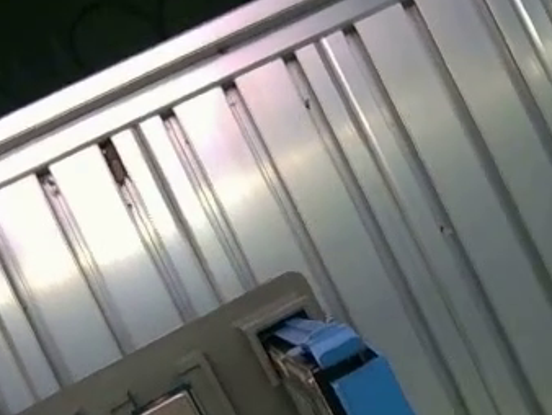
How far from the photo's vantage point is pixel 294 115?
0.392 meters

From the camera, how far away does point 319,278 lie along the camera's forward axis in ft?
1.251

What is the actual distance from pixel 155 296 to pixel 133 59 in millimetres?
139

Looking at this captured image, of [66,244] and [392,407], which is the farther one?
[66,244]

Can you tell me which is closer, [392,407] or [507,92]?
[392,407]

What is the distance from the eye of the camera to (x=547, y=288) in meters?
0.397

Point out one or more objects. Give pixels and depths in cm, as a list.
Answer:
- ribbed metal table (546, 165): 40.7 cm

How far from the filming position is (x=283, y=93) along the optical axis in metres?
0.393

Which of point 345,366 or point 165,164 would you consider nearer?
point 345,366

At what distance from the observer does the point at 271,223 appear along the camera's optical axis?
381 mm

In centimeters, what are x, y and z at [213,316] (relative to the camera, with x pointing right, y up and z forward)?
(-3.6, -6.1, 36.1)

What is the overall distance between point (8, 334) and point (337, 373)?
0.221 meters

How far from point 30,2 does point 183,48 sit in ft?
3.155

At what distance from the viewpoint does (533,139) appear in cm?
40.9

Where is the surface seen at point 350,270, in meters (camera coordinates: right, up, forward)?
(0.043, -0.037, 0.383)

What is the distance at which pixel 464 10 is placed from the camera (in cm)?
41.4

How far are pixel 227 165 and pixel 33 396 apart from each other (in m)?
0.173

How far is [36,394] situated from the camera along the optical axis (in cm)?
34.9
